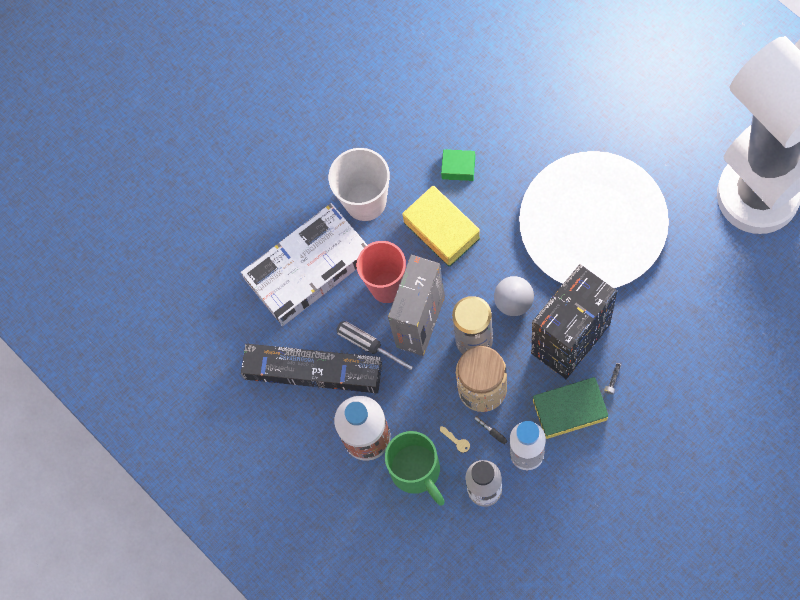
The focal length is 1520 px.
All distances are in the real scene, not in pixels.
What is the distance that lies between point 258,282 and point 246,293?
46mm

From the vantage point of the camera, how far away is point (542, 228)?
221.3 cm

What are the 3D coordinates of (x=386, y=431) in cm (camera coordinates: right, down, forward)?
(-1.8, 18.0, 208.5)

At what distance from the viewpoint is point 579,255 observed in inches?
86.67

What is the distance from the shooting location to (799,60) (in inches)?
70.47

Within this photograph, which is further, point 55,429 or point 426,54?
point 55,429

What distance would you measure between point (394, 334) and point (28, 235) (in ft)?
1.94

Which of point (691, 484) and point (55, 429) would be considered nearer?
point (691, 484)

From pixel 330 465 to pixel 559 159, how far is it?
558 millimetres

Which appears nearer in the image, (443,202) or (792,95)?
(792,95)

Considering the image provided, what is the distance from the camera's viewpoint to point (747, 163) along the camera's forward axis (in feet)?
6.77

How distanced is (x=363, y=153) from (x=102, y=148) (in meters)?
0.42

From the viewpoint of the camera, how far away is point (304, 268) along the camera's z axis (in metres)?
2.19

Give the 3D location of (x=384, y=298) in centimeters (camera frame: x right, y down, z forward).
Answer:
(-2.2, -0.2, 217.3)

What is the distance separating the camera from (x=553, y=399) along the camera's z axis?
2119 millimetres

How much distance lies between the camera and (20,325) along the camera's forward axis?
2.24 metres

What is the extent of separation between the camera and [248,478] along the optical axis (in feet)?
7.03
